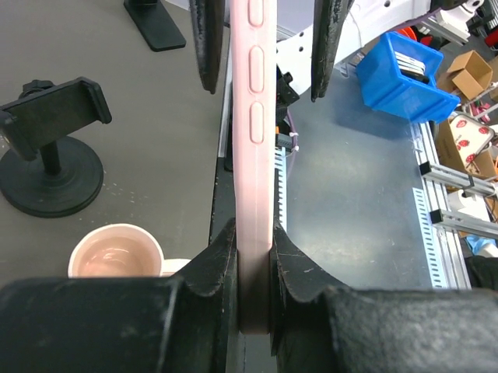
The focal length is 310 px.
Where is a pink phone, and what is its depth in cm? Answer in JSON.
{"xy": [253, 17], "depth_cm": 7.4}
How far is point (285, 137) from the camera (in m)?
0.58
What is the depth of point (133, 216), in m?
0.41
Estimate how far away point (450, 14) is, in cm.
113.2
